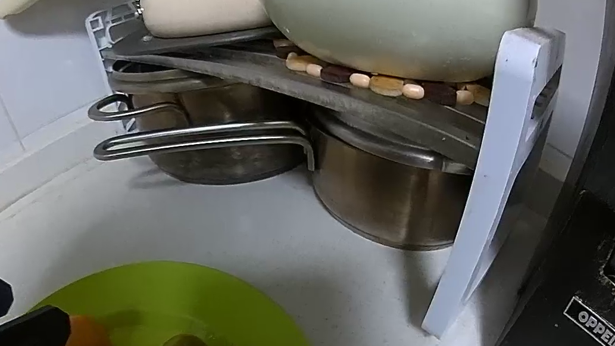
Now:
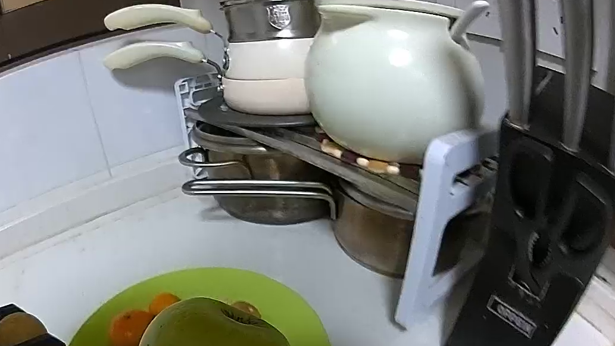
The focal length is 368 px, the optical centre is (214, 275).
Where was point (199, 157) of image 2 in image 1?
[117, 106]
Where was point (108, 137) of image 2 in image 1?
[12, 102]
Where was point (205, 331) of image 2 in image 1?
moved
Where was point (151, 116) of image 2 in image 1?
[63, 66]
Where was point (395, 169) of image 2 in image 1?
[416, 88]
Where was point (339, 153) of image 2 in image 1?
[317, 69]
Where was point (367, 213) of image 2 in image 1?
[362, 159]
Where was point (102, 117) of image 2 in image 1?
[0, 78]
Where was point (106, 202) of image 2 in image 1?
[21, 181]
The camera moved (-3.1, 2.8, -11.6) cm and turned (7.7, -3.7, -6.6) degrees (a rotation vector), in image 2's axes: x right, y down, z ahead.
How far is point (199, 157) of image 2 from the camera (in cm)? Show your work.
Match in image 1: (117, 106)
Lens distortion: too large to triangulate
Estimated depth ≈ 46.1 cm
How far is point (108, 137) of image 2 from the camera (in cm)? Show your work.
Match in image 1: (12, 102)
Lens distortion: too large to triangulate
Estimated depth ≈ 49.3 cm
